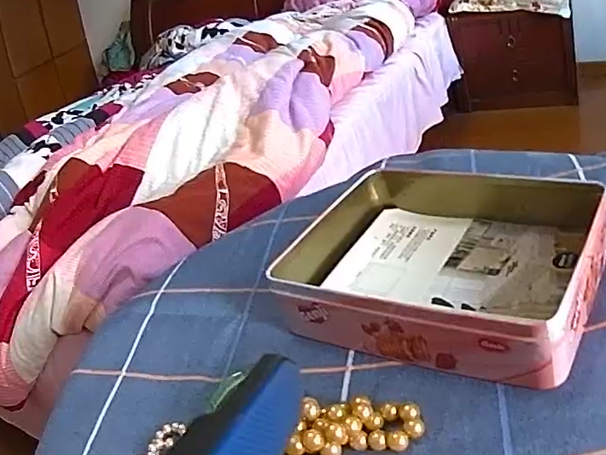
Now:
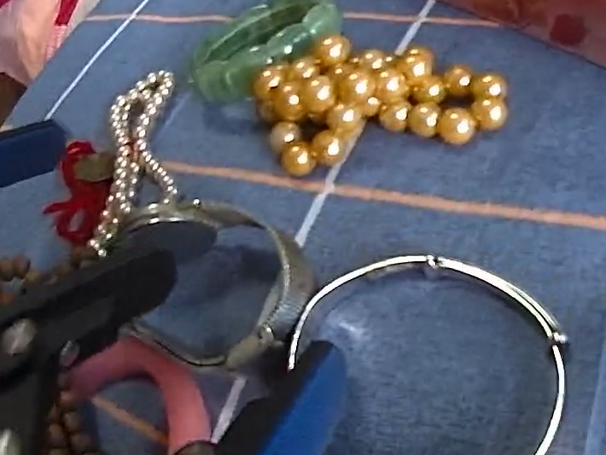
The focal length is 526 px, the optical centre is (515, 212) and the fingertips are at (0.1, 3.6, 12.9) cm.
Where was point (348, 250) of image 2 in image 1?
out of view
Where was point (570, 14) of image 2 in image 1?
[444, 352]
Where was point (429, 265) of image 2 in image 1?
out of view
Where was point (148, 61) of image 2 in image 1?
[156, 413]
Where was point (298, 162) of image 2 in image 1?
out of view
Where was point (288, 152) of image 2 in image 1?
out of view
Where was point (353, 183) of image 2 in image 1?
out of view
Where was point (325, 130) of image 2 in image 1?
out of view
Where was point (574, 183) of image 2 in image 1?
out of view
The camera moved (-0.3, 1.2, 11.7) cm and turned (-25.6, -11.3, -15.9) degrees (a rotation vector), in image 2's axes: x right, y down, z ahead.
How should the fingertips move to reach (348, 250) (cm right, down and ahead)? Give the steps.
Match in image 1: out of view, so can't triangulate
Depth by eye ≈ 14.2 cm
Right of the camera ≈ -4.7 cm
Down from the camera ≈ 1.1 cm
From the fingertips = (right, down, depth) - fingertips = (-4.7, 1.1, 14.2) - (0.1, 3.6, 12.9) = (-4.8, -2.5, 1.3) cm
Would closing now pinch that exact spot? no
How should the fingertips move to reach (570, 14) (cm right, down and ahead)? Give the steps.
Match in image 1: (444, 352)
Lens distortion: too large to triangulate
Depth by eye ≈ 17.1 cm
Right of the camera ≈ 1.9 cm
Down from the camera ≈ -6.8 cm
From the fingertips = (right, down, depth) - fingertips = (1.9, -6.8, 17.1) - (0.1, 3.6, 12.9) = (1.8, -10.4, 4.2) cm
Would closing now pinch that exact spot? no
